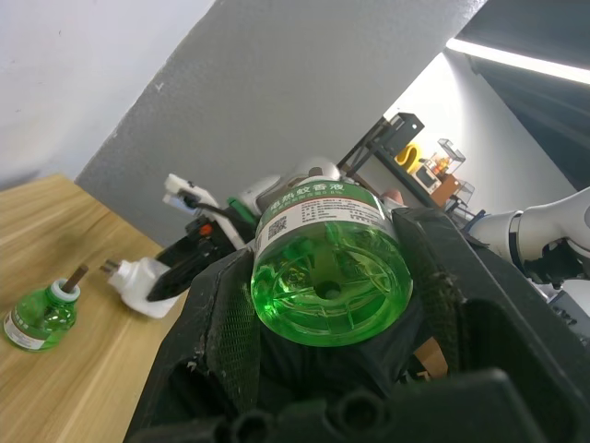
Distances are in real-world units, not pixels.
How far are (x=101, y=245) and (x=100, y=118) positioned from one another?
0.286 metres

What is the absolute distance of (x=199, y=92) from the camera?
0.695 metres

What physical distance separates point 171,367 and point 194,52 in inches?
28.31

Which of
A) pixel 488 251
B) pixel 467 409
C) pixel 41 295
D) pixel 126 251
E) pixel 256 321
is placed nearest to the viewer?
pixel 467 409

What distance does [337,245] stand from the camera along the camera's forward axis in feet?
0.323

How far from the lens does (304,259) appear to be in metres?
0.100

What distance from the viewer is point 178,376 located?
0.205 ft

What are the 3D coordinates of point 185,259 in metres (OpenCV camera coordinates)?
(-0.101, 0.036, 0.332)

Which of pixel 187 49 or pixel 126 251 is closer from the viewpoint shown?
pixel 126 251

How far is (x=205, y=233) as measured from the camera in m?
0.318

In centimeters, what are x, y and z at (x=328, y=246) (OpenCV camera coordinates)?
(0.9, 0.7, 9.9)

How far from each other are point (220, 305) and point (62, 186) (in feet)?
1.574

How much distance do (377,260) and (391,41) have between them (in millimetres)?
728

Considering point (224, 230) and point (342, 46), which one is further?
point (342, 46)

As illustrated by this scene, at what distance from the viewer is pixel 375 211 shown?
0.349 feet

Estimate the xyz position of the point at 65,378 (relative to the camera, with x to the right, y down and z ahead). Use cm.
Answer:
(-18.3, 12.5, 28.4)

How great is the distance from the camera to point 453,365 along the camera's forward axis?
6.6 centimetres

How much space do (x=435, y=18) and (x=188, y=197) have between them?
25.81 inches

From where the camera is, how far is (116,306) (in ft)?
1.231

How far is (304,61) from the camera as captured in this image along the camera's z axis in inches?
27.46

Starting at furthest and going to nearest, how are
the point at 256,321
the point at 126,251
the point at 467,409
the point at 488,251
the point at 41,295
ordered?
the point at 126,251
the point at 41,295
the point at 256,321
the point at 488,251
the point at 467,409

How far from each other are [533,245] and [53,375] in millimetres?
413
